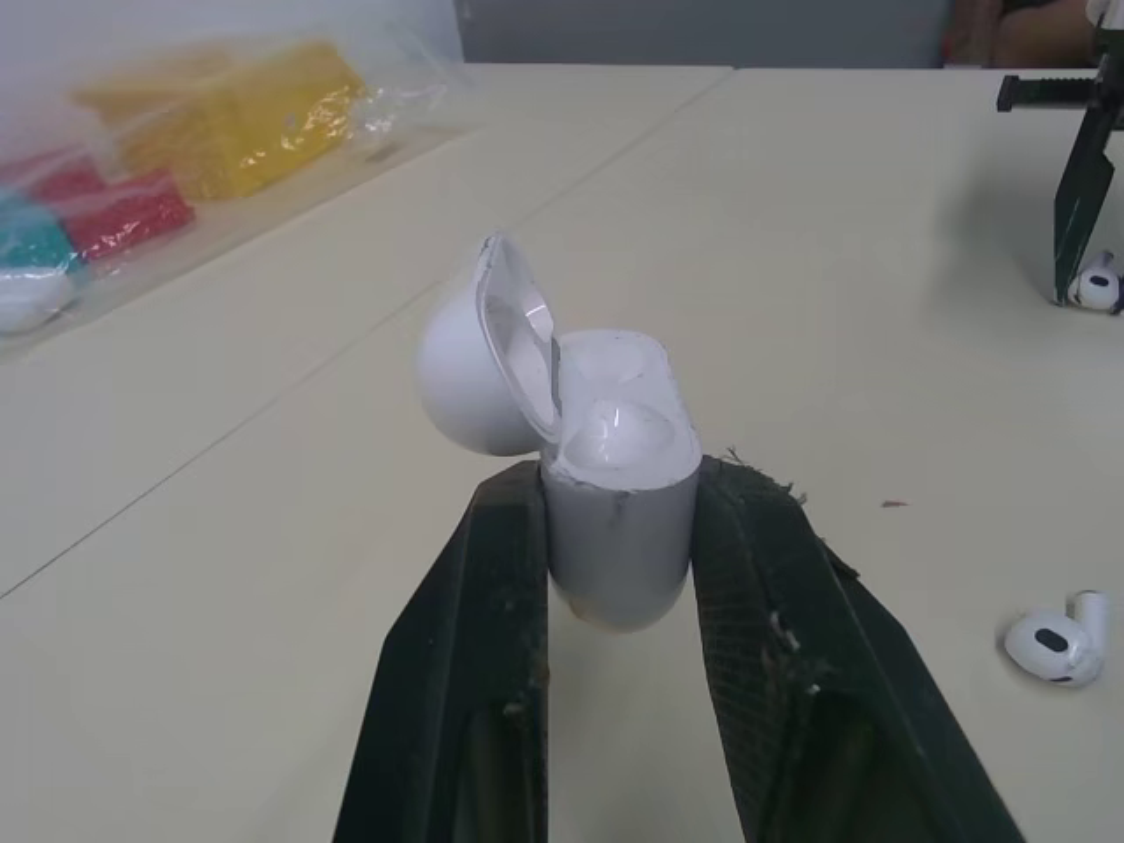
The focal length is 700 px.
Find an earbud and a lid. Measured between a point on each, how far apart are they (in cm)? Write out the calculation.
Earbud: pixel (1059, 648), depth ~ 15.0 cm
Lid: pixel (489, 350), depth ~ 8.2 cm
Difference in the image plane ~ 13.0 cm
Depth difference = 15.0 - 8.2 = 6.8 cm
Straight-line distance = sqrt(difference in the image plane**2 + depth difference**2) = sqrt(13.0**2 + 6.8**2) = 14.7 cm
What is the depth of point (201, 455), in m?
0.26
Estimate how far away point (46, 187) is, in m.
0.40
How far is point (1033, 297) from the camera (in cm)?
27.4
